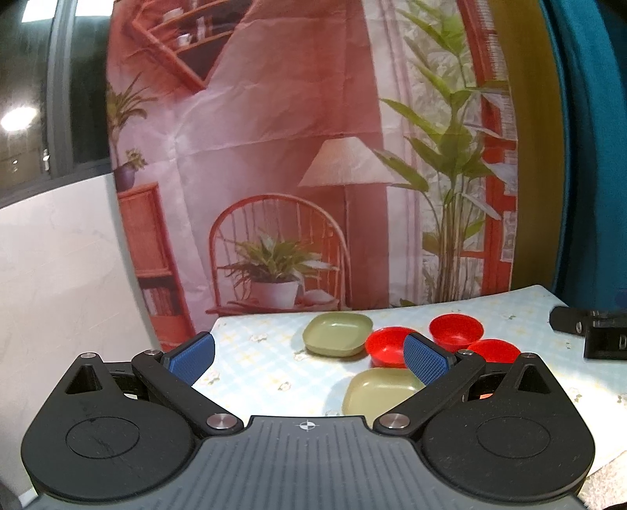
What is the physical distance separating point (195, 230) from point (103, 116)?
2.522 ft

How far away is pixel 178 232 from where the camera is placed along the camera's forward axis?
0.848 metres

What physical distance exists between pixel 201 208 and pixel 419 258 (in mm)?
642

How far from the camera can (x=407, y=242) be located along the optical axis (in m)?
0.768

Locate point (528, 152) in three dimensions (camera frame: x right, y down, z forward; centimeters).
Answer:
(63.9, -32.8, 62.4)

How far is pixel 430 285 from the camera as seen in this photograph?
799 millimetres

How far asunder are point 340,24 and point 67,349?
137.9 cm

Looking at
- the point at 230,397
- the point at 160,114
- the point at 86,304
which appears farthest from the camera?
the point at 86,304

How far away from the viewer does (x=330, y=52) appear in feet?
2.003

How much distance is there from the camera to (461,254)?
0.748 metres

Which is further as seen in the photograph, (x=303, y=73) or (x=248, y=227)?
(x=248, y=227)

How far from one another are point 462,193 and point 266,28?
0.698 meters

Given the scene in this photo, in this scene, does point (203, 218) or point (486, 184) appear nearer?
point (486, 184)

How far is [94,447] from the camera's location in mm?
41

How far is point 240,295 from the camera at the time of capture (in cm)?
89.8

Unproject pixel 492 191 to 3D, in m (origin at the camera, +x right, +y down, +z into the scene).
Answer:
(0.506, -0.204, 0.672)

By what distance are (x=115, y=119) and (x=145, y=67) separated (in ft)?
0.661

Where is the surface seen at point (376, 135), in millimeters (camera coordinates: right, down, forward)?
(172, -327, 676)

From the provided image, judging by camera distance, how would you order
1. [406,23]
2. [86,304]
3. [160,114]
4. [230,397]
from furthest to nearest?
[86,304] > [160,114] > [406,23] > [230,397]

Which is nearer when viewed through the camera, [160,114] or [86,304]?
[160,114]

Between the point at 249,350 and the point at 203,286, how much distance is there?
1.158 feet

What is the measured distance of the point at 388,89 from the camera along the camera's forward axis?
0.626 metres

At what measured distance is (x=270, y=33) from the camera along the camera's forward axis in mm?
603
